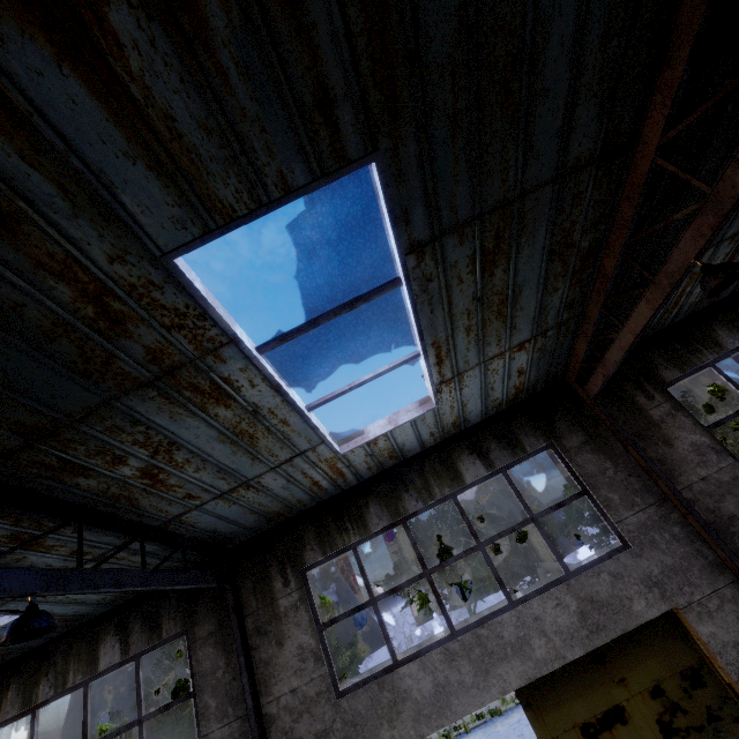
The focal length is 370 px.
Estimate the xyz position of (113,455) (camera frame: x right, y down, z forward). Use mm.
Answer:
(-3091, 1039, 4465)

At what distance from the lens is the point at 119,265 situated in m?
2.95

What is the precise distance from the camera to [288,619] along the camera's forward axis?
6.86m

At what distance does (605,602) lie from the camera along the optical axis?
598 cm

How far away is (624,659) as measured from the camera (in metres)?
5.77

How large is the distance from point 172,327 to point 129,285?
538 mm

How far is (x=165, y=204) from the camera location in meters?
2.76

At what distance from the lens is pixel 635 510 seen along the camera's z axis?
6.47 metres

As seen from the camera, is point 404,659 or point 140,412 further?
point 404,659

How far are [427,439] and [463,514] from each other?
1555 mm

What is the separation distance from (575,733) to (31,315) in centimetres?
862

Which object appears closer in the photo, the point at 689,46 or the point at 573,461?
the point at 689,46

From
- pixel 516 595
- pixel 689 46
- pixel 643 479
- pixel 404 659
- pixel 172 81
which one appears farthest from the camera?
pixel 516 595

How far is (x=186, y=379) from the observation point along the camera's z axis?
4.04 metres

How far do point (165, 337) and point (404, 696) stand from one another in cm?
660

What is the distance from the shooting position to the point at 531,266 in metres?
4.83

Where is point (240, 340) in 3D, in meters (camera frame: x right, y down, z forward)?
(-1.35, -0.31, 3.88)

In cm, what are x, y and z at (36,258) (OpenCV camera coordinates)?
(-243, -81, 270)

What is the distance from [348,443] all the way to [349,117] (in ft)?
16.3

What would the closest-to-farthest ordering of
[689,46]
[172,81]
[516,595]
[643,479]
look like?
1. [172,81]
2. [689,46]
3. [643,479]
4. [516,595]

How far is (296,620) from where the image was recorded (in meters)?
6.82

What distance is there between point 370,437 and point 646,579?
5.02 meters
